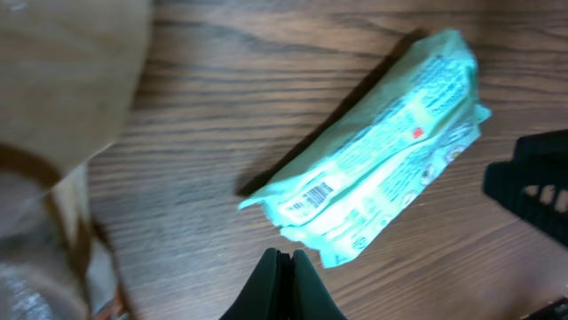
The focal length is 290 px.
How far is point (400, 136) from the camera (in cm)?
13.2
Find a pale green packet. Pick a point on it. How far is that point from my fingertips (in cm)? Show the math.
Where the fingertips would meet: pixel (282, 262), depth: about 9.5 cm
Pale green packet: pixel (346, 187), depth: about 14.1 cm
Forward = object depth - fingertip depth = 14.1 - 9.5 = 4.6 cm
Right of the fingertips: about 3.1 cm
Down from the fingertips: about -2.1 cm
Straight-line distance = sqrt(forward^2 + right^2 + down^2) = sqrt(4.6^2 + 3.1^2 + (-2.1)^2) = 5.9 cm
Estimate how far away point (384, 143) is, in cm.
13.3
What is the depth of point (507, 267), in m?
0.31
